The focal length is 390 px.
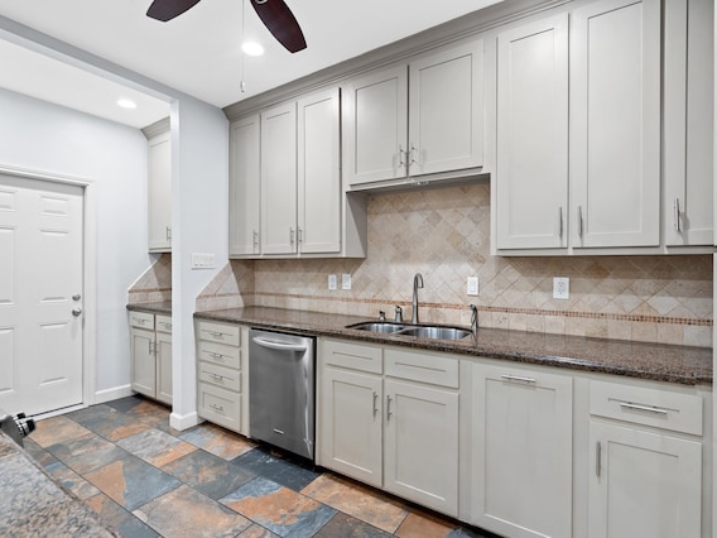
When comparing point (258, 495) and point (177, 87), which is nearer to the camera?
point (258, 495)

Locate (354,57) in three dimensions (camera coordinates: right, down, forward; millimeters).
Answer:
(-29, -1402, 2600)

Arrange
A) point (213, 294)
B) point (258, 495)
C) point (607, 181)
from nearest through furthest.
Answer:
1. point (607, 181)
2. point (258, 495)
3. point (213, 294)

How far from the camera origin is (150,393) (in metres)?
3.65

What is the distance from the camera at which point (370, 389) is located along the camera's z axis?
7.33ft

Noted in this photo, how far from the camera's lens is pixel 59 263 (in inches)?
138

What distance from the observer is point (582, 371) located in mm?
1637

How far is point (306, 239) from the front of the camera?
297cm

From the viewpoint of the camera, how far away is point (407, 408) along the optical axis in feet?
6.90

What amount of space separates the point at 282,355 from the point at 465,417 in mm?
1247

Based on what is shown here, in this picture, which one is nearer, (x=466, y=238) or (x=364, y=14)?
(x=364, y=14)

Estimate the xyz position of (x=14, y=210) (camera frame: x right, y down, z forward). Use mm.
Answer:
(-2832, -483, 3236)

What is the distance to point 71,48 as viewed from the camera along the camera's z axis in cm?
247

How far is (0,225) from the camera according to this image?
3.16 metres

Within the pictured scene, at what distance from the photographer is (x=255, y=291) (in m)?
3.76

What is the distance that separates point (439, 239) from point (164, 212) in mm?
2766

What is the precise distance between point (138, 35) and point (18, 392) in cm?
297

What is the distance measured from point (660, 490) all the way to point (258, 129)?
3327mm

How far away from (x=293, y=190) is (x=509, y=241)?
1678mm

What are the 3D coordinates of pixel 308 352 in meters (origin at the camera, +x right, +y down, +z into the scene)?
(-0.31, 0.53, 2.47)

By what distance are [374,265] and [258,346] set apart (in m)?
1.03

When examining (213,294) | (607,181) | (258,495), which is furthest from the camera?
(213,294)
